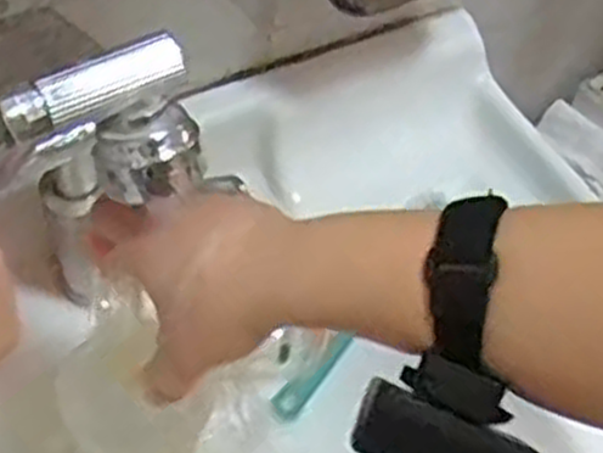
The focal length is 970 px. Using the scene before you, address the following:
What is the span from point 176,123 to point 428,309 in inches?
5.58

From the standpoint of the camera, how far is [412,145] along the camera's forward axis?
0.779 metres

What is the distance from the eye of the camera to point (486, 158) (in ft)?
2.512

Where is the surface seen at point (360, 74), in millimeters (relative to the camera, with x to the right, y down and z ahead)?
(48, -124, 782)

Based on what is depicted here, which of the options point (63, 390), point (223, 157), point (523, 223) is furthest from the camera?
point (223, 157)

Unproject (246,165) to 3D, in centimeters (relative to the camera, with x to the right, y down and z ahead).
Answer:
(-4.3, -4.8, 74.7)

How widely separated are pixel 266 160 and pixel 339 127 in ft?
0.233

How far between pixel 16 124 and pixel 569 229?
0.729 ft

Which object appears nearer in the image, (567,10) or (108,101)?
(108,101)

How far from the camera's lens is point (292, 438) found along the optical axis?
75.3cm

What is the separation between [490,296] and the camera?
0.365 meters

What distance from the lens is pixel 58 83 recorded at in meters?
0.398

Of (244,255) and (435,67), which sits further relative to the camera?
(435,67)

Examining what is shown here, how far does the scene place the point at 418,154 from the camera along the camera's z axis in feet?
2.544

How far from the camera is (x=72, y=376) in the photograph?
0.618m

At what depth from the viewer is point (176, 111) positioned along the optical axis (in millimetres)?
431

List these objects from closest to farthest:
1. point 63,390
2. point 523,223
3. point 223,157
point 523,223, point 63,390, point 223,157

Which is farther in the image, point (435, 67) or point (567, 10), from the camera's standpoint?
point (567, 10)

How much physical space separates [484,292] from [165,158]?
156 millimetres

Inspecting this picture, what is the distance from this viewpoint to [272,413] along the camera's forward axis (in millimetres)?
755

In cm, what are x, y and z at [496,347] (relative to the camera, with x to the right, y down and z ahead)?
(7.5, 4.6, 37.0)

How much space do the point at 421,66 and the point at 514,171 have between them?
117mm

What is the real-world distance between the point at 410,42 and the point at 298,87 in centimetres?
10.0
